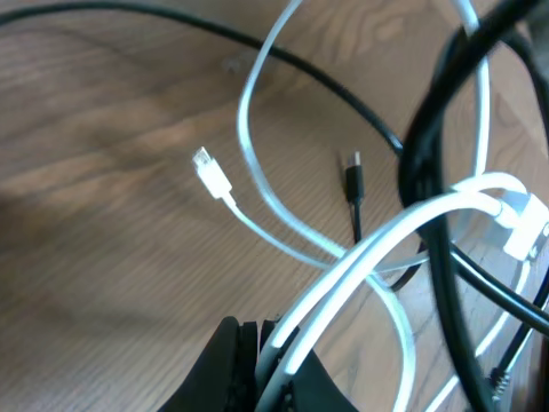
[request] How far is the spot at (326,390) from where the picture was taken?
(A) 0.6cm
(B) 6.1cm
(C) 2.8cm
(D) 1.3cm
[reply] B
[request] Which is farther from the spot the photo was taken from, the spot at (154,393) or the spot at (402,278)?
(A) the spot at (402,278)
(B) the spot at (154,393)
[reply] A
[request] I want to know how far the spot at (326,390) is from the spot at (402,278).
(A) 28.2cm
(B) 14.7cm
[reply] A
